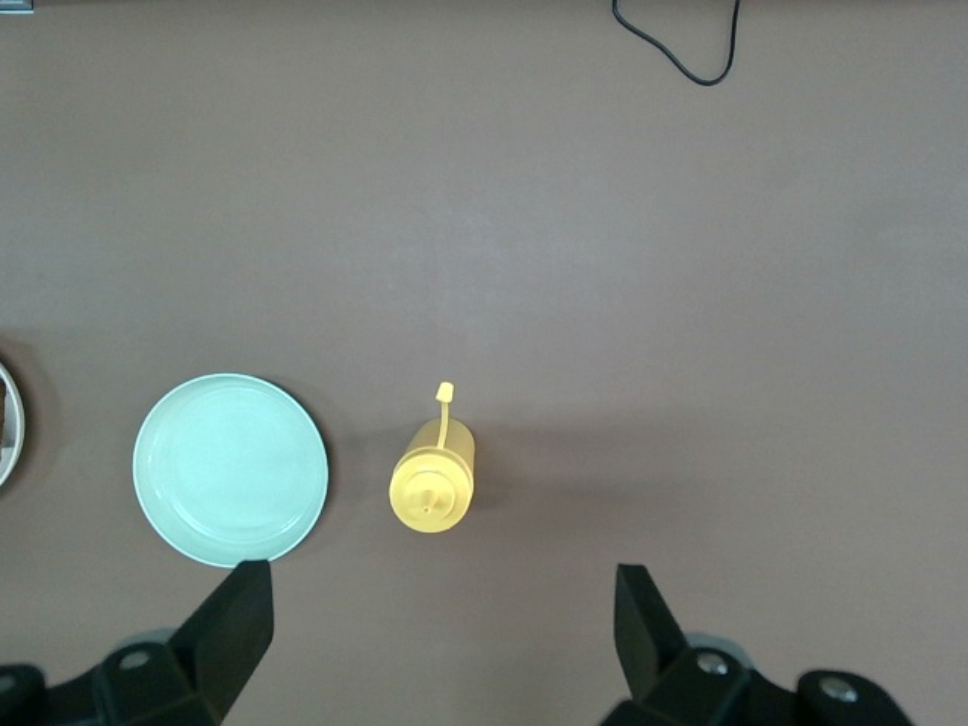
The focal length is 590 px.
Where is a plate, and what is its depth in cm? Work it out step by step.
Location: (230, 454)
Edge pixels: (133, 470), (327, 470)
Apparent size = 327 - 133 = 194 px
Actual size ≈ 19.6 cm
Depth = focal length × actual size / apparent size = 590 × 19.6 / 194 = 59.6 cm
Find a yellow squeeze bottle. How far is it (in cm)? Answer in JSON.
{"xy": [431, 484], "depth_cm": 43.2}
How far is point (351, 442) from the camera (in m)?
0.604
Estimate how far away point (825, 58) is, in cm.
56.8
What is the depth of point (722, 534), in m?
0.601
